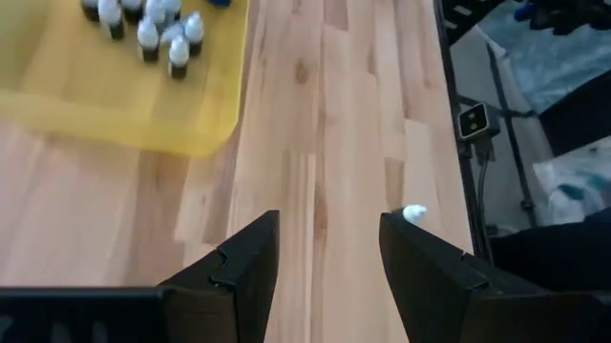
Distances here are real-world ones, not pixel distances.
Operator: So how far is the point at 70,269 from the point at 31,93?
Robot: 15.3 cm
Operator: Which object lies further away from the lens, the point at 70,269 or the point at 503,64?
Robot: the point at 503,64
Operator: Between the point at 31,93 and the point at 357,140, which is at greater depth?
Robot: the point at 357,140
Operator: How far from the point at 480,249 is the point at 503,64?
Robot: 245.6 cm
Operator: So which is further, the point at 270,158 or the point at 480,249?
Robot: the point at 480,249
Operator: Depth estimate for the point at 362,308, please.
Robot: 31.2 cm
